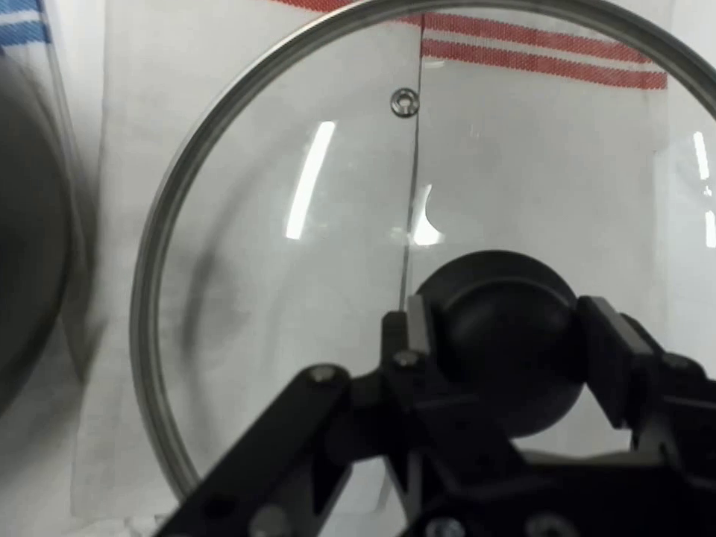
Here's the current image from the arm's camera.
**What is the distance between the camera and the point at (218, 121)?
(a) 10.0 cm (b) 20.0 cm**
b

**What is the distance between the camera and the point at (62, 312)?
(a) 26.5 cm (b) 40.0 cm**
a

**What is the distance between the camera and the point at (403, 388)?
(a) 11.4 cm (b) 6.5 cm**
a

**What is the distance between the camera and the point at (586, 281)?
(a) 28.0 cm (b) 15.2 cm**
a

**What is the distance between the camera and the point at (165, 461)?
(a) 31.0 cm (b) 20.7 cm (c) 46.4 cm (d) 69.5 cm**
b

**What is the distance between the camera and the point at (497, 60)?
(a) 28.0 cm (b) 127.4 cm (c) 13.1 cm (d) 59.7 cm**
a

